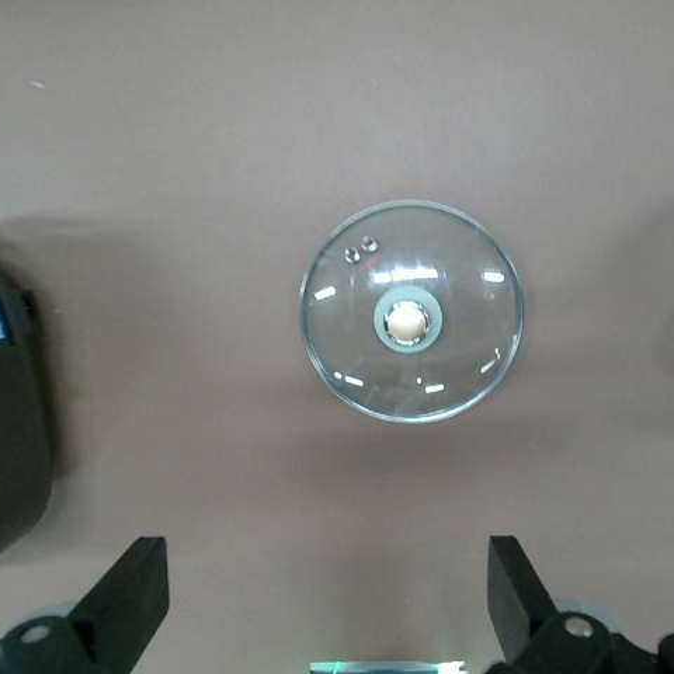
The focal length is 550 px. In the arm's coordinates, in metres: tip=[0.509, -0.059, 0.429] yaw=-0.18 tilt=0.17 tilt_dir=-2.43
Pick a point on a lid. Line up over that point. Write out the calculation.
Lid: pixel (413, 309)
Where the gripper would land: (396, 318)
Offset right in the image ≈ 0.017 m
Offset up in the image ≈ 0.008 m
Image right, in the arm's axes = (cos(yaw), sin(yaw)) = (cos(-0.18), sin(-0.18)) = (0.984, -0.179)
Image up, in the arm's axes = (-sin(yaw), cos(yaw)) = (0.179, 0.984)
Move = offset right × image right + offset up × image up = 0.017 × (0.984, -0.179) + 0.008 × (0.179, 0.984) = (0.018, 0.005) m
New position = tip + move = (0.509, -0.059) + (0.018, 0.005) = (0.527, -0.054) m
Distance to move = √(0.018² + 0.005²) = 0.019 m
Lined up already (within 0.02 m)? 0.019 < 0.02, so yes
